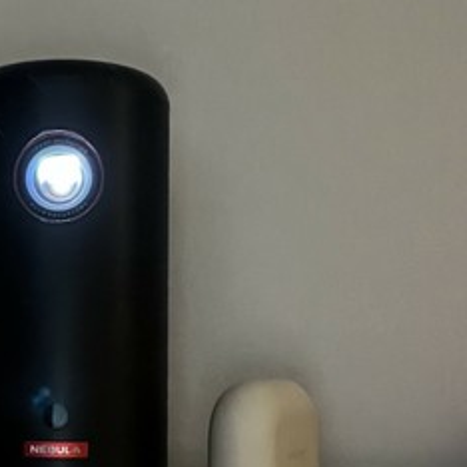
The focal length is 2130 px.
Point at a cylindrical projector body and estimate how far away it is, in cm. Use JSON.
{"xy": [62, 288], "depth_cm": 78.1}
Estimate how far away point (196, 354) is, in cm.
92.9
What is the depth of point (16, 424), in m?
0.781
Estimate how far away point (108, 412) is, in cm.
78.5
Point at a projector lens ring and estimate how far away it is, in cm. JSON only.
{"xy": [58, 176], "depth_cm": 78.7}
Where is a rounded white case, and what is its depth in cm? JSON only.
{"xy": [262, 450], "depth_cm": 77.9}
